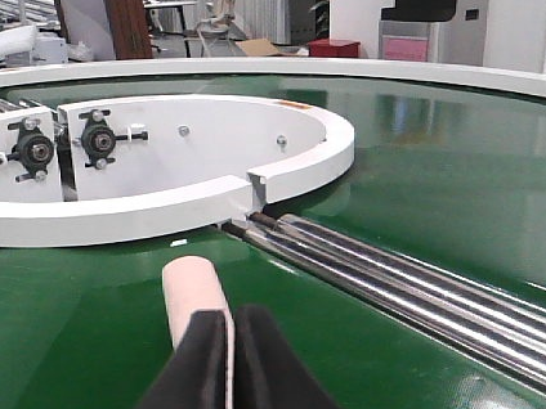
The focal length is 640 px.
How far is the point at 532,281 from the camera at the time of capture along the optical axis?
55.6cm

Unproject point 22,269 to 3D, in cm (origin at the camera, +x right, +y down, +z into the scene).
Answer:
(-22.5, 5.9, 56.2)

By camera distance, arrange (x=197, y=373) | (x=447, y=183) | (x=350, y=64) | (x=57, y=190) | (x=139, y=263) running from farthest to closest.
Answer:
(x=350, y=64), (x=57, y=190), (x=447, y=183), (x=139, y=263), (x=197, y=373)

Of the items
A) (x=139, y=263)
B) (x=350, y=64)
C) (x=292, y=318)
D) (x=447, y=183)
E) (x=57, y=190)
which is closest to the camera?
(x=292, y=318)

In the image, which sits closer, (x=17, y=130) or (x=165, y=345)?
(x=165, y=345)

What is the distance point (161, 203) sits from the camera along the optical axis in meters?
0.616

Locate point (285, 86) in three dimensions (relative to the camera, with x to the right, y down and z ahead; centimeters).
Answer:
(2.9, -27.1, 146.0)

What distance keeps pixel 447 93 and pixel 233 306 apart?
3.164 feet

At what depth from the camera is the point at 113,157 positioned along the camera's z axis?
43.95 inches

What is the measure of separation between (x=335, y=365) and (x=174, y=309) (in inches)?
4.63

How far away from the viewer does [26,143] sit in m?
0.992

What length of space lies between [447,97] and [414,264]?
2.587 ft

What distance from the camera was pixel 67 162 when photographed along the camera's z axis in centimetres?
108.0

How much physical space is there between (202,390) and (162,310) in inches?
16.72

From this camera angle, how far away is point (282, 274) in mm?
561

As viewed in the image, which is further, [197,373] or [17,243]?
[17,243]

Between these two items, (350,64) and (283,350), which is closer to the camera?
(283,350)

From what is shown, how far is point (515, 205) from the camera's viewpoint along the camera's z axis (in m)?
0.720

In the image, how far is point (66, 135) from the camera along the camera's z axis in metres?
1.063

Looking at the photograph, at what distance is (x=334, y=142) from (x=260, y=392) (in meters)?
0.748

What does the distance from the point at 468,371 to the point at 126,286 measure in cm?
27.5

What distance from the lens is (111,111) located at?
1.102 metres

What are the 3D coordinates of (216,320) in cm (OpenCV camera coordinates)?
(-1.0, 2.1, 11.3)
